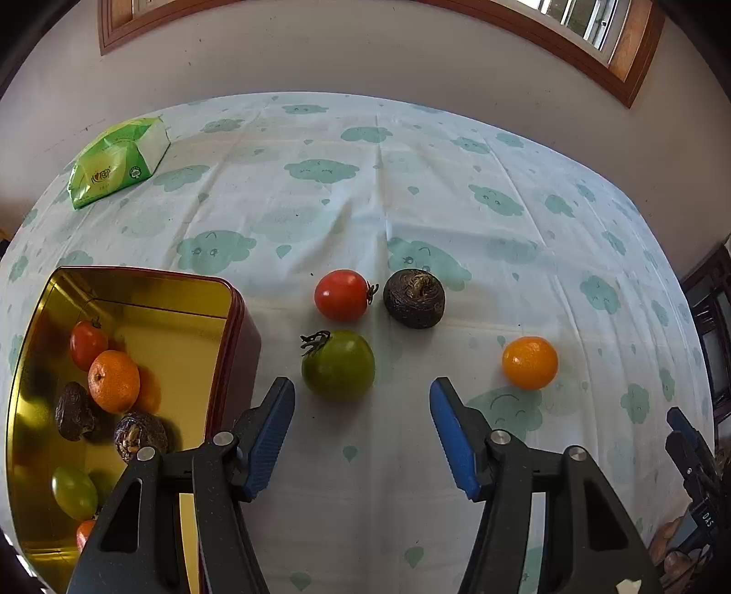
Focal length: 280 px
How far is the red tomato seen at (x=341, y=295) beyond the round green tomato seen at (x=338, y=364) as seen from the camera? No need to be exact.

1 inch

How far is the tabletop seen at (x=457, y=206) beyond the gold tin box seen at (x=137, y=293) as seen from the camera? No need to be exact.

4 inches

How far is the surface at (x=502, y=160) beyond the surface at (x=548, y=281) as seen from the camera? No need to be exact.

4 inches

How far away does the surface at (x=179, y=415) sit from the point where this was shot? No need to be exact.

5 inches

Who's closer to the camera, the surface at (x=527, y=427) or the surface at (x=149, y=415)?

the surface at (x=149, y=415)

Need depth of the surface at (x=298, y=438) from the camera. No need to be exact.

5 inches

what depth is the surface at (x=516, y=358) at
No need to be exact.

6 inches

Distance between the red tomato seen at (x=341, y=295) and the gold tin box seen at (x=137, y=293) please
No need to be exact.

5 inches

